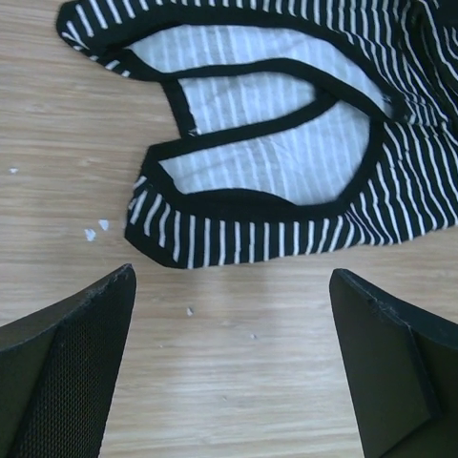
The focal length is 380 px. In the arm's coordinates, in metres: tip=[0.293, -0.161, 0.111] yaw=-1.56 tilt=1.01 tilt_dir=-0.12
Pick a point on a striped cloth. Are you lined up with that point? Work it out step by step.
Striped cloth: pixel (456, 156)
Spot straight below the gripper: (207, 277)
Gap right in the picture ≈ 0.190 m
Gap up in the picture ≈ 0.091 m
Picture right, in the arm's axes = (cos(yaw), sin(yaw)) = (cos(-1.56), sin(-1.56)) = (0.011, -1.000)
Picture up, in the arm's axes = (-sin(yaw), cos(yaw)) = (1.000, 0.011)
Move = gap right × picture right + gap up × picture up = 0.190 × (0.011, -1.000) + 0.091 × (1.000, 0.011) = (0.093, -0.189) m
New position = tip + move = (0.293, -0.161) + (0.093, -0.189) = (0.386, -0.350) m
Distance to move = √(0.093² + (-0.189)²) = 0.211 m
Lined up (within 0.02 m)? 0.211 ≥ 0.02, so no
